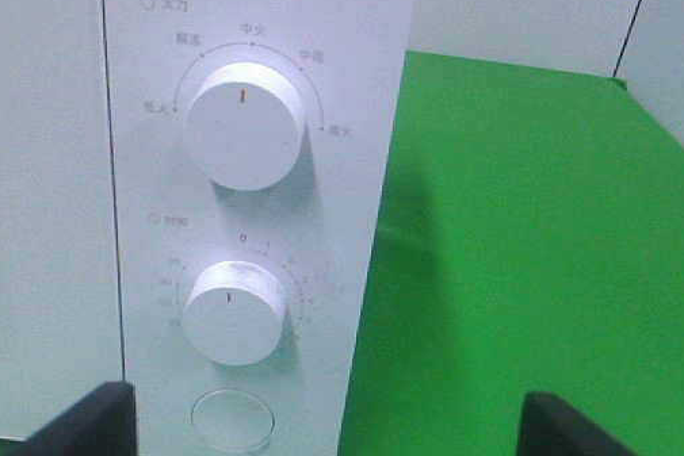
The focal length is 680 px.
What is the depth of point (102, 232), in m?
0.243
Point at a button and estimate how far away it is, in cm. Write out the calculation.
Location: (232, 418)
Endpoints: (191, 421), (274, 421)
Apparent size = 274 - 191 = 83 px
Physical size ~ 3.5 cm
Distance from the camera = focal length * physical size / apparent size = 680 * 3.5 / 83 = 28.7 cm
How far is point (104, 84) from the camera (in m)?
0.217
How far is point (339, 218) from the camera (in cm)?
23.9
